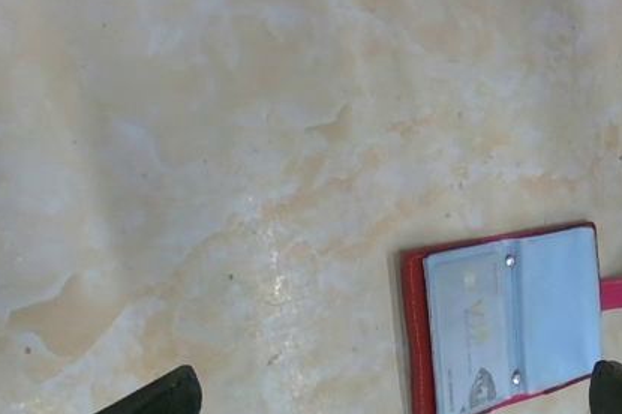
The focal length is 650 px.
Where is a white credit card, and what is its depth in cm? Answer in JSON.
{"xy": [465, 278], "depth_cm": 36.1}
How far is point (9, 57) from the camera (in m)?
0.240
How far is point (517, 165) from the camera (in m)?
0.391
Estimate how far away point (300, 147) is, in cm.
31.0
